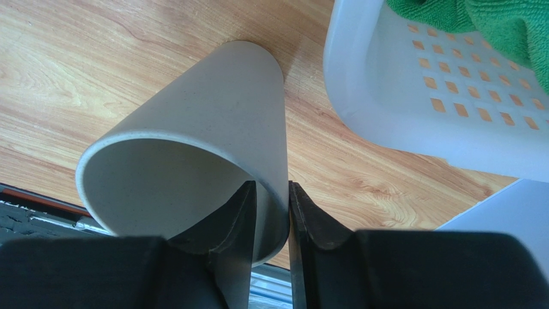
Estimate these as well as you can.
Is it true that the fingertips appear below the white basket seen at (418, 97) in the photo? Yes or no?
Yes
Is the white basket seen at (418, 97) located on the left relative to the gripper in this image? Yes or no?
No
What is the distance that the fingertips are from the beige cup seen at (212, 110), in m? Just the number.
0.059
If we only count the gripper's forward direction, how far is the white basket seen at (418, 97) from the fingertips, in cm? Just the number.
0.7
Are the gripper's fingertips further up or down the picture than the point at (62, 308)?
Up
